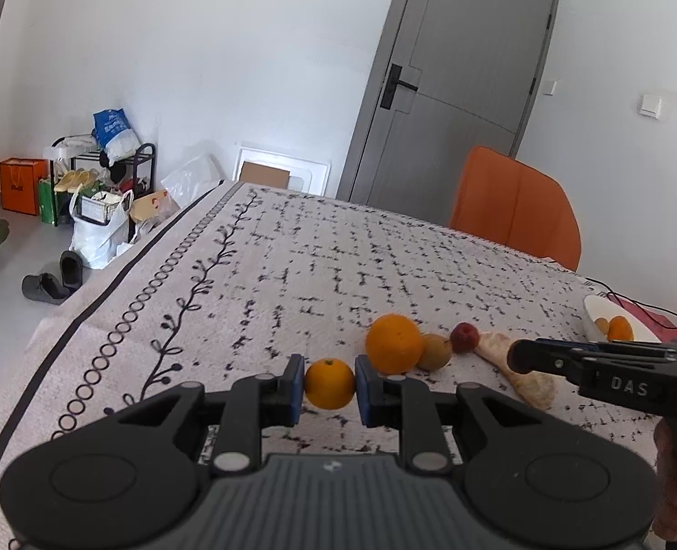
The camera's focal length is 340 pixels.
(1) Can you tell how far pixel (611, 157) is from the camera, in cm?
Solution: 93.8 centimetres
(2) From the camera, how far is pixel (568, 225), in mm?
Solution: 802 millimetres
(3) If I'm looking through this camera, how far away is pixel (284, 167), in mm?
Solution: 1634 millimetres
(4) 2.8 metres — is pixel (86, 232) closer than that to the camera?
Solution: Yes
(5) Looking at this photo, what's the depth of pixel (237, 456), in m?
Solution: 0.060 metres
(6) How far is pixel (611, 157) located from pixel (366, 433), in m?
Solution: 1.409 metres
